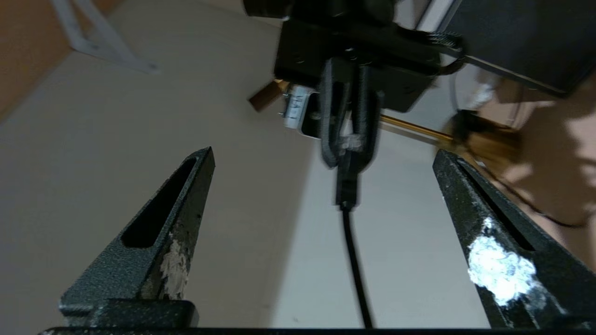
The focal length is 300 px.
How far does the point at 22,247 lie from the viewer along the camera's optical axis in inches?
15.49

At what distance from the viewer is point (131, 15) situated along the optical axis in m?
0.630

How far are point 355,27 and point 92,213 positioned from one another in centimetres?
44.0

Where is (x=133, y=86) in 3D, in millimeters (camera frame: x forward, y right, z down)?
(551, -304, -154)

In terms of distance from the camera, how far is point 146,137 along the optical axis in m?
0.512

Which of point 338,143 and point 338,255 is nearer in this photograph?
point 338,143

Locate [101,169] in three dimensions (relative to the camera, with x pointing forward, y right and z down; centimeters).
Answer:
(46.7, -30.8, -0.2)

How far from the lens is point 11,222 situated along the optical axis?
1.325 ft

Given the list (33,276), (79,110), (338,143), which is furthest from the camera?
(79,110)

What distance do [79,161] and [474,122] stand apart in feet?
2.262

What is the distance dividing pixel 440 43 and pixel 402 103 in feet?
0.157

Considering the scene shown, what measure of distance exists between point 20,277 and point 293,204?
0.378 meters

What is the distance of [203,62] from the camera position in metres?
0.619

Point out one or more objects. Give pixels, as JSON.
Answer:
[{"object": "cable", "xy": [355, 260]}]

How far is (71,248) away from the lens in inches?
16.02

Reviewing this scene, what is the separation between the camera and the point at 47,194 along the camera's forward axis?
431mm

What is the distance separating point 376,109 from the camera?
7.83 inches
